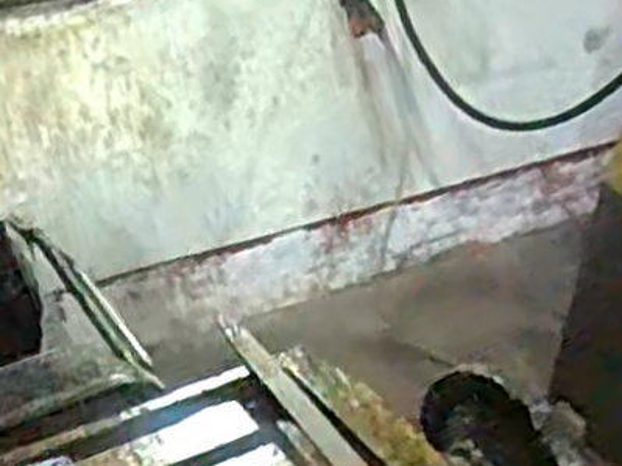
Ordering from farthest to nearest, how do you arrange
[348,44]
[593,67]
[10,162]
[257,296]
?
[593,67] → [257,296] → [348,44] → [10,162]

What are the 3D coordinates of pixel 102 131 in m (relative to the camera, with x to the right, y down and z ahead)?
(-0.362, -0.175, 1.886)

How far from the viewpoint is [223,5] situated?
1922mm

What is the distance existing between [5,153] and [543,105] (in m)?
1.253

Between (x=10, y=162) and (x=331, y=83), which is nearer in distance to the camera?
(x=10, y=162)

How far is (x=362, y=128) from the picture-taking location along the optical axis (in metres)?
2.167

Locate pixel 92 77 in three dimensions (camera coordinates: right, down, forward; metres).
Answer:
(-0.366, -0.260, 1.833)

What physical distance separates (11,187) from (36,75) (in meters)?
0.207

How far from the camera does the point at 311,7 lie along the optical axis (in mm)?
1984

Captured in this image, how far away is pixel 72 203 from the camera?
1.919 meters

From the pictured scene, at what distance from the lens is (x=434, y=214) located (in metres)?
2.418

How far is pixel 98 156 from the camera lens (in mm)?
1898

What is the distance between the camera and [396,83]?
2124 millimetres

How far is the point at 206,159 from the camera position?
2038 mm

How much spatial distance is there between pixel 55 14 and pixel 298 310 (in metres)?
0.897

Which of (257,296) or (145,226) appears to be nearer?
(145,226)

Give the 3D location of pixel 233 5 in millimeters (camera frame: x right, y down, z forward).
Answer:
(-137, -392, 1929)

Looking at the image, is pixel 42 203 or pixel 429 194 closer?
pixel 42 203

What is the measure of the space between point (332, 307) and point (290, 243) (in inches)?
9.17

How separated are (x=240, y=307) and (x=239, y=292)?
5.1 centimetres

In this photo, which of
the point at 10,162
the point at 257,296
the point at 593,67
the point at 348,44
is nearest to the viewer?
the point at 10,162

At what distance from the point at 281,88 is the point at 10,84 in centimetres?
50.8

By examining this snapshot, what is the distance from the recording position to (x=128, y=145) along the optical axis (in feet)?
6.325
